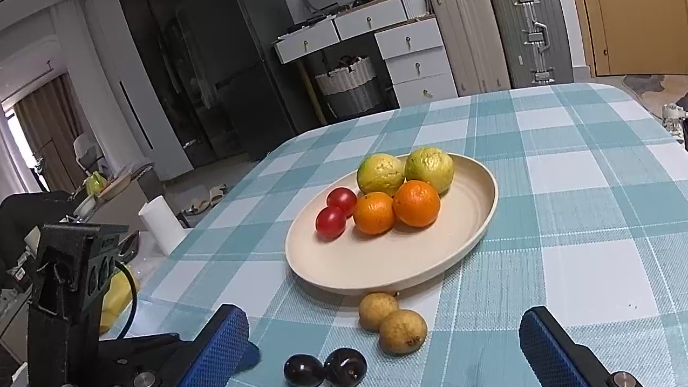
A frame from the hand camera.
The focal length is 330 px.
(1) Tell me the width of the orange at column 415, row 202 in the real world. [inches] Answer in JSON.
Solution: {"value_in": 1.6}
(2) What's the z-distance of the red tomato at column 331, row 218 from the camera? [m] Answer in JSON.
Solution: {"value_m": 0.310}
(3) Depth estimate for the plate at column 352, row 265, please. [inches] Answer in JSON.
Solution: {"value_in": 11.0}
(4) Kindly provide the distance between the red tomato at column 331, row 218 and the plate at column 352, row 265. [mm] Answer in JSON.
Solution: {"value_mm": 55}
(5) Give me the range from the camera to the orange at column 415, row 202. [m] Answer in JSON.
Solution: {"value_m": 0.272}
